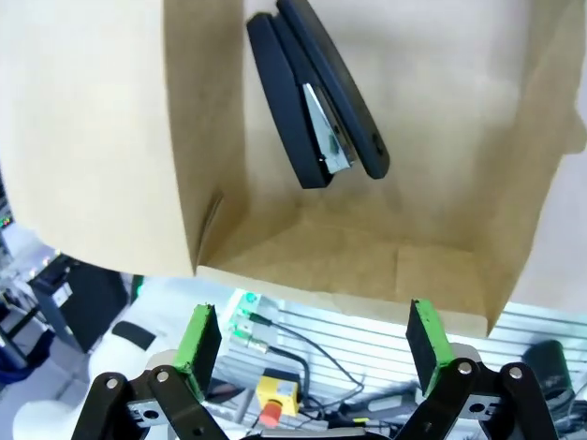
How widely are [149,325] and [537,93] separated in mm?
417

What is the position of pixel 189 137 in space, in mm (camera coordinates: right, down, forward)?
(-55, -44, 172)

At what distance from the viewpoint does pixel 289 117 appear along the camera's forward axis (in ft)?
0.639

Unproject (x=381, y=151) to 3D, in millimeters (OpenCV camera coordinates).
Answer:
(51, -40, 190)

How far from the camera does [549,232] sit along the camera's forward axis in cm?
20.6

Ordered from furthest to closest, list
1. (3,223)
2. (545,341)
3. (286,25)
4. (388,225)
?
(3,223) → (545,341) → (388,225) → (286,25)

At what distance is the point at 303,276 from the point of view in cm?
19.9

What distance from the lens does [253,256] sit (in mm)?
214

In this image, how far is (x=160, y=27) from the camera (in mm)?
130

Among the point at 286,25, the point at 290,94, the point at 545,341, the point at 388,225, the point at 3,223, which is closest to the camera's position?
the point at 286,25

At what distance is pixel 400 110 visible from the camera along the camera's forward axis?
0.199 m

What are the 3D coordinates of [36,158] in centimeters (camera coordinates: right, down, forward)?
(-18.4, -4.5, 19.1)

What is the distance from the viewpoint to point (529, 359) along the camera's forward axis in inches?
16.61

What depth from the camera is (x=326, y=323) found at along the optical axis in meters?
0.511

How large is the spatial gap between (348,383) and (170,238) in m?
0.514

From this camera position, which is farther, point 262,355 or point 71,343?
point 71,343

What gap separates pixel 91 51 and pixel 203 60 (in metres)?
0.063

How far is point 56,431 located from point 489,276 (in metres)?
0.401

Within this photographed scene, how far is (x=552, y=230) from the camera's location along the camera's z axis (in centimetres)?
20.4

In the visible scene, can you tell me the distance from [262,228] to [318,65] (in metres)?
0.123

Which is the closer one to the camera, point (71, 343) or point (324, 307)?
point (324, 307)

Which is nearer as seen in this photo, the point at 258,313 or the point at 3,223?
the point at 258,313

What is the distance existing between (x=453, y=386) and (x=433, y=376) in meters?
0.012
